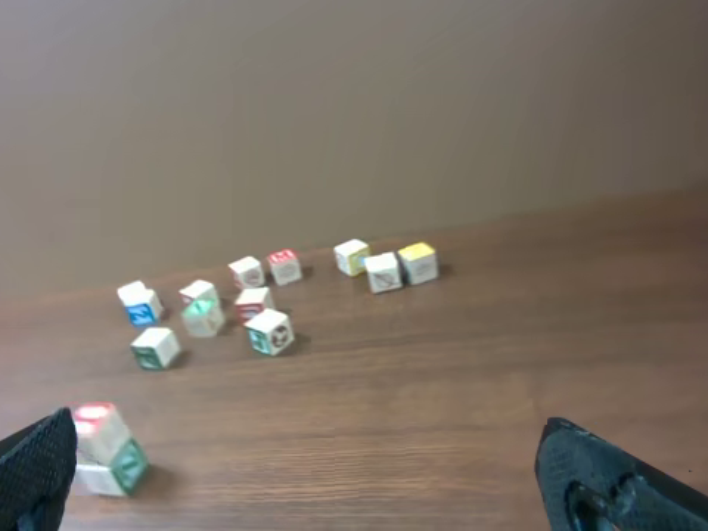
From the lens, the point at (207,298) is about 535mm away.
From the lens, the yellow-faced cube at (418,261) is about 501mm away.
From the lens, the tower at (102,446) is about 311mm away.
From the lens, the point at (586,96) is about 553mm away.
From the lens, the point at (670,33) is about 522mm away.
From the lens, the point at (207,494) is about 314mm away.
